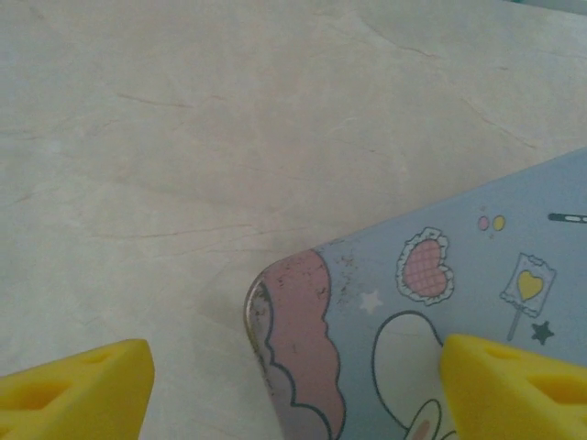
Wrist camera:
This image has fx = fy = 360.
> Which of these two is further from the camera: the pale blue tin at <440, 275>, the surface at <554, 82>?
The surface at <554, 82>.
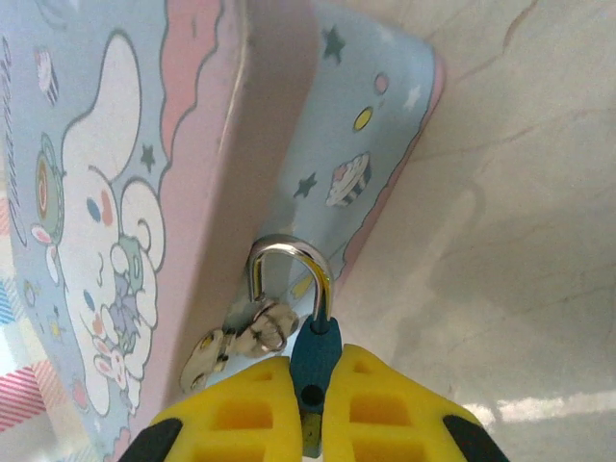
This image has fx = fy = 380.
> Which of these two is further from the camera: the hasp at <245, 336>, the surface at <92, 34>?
The hasp at <245, 336>.
